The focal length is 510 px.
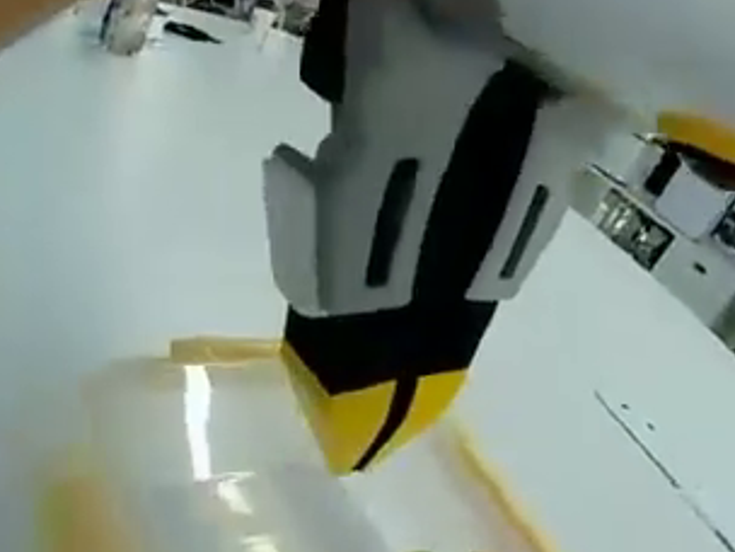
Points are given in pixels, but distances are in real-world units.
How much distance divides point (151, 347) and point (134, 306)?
0.037 metres

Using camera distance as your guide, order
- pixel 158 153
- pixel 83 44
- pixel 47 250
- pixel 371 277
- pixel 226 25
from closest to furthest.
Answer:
pixel 371 277, pixel 47 250, pixel 158 153, pixel 83 44, pixel 226 25

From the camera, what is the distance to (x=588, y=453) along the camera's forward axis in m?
0.349

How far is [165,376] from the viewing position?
25.9cm

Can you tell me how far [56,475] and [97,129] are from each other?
1.340ft

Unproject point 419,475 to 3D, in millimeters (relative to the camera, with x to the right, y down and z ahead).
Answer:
(28, 112, 271)

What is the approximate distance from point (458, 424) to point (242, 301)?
16.7 centimetres

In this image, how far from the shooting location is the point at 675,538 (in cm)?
29.5

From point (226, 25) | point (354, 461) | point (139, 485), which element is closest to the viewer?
point (354, 461)

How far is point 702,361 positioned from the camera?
675 millimetres

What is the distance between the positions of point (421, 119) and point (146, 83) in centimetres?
71.0

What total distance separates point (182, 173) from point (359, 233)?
0.424 meters

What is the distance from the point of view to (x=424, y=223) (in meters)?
0.103

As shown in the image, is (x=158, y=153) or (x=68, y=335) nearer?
(x=68, y=335)

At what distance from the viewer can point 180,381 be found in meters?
0.261

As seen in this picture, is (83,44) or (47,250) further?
(83,44)

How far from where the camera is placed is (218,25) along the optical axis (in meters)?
1.312

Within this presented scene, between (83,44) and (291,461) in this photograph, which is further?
(83,44)

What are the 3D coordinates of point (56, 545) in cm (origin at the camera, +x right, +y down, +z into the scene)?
(-13.0, 10.0, 15.6)

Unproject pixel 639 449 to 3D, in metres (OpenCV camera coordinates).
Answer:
(0.237, 0.149, 0.384)

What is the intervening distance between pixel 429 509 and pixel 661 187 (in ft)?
9.289

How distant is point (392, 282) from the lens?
109mm

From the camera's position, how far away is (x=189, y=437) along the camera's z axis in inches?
9.21
